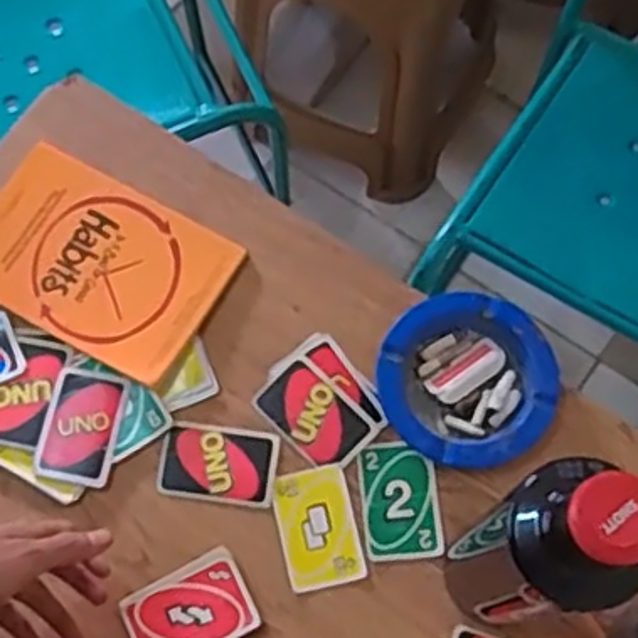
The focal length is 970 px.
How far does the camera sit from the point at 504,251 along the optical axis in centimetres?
103.2

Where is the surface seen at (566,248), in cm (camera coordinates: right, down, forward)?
(26.0, -7.4, 103.7)

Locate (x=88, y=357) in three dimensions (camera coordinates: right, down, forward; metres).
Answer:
(-0.173, 0.029, 0.724)

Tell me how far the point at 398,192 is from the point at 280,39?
29.9 cm

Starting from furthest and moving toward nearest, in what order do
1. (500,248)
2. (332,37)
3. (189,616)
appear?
(332,37) → (500,248) → (189,616)

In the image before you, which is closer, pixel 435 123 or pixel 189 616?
pixel 189 616

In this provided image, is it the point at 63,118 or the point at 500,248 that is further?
the point at 500,248

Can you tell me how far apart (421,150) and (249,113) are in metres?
0.43

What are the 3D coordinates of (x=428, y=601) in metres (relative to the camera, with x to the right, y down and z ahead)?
(0.077, 0.199, 0.678)

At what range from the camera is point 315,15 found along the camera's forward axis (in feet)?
5.25

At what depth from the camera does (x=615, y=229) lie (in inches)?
41.44

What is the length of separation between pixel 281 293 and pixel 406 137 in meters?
0.72

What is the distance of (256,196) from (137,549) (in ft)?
0.95

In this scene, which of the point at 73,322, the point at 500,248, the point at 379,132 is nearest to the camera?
the point at 73,322

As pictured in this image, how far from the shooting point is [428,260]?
103.9 cm

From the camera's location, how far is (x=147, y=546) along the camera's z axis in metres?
0.68

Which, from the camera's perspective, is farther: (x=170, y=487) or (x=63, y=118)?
(x=63, y=118)

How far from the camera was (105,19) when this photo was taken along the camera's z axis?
1.11 meters

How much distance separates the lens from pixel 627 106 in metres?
1.11

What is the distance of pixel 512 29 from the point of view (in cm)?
150.7

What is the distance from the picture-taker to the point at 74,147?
30.72 inches

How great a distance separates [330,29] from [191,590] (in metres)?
1.15

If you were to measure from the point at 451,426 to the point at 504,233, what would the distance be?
0.38m
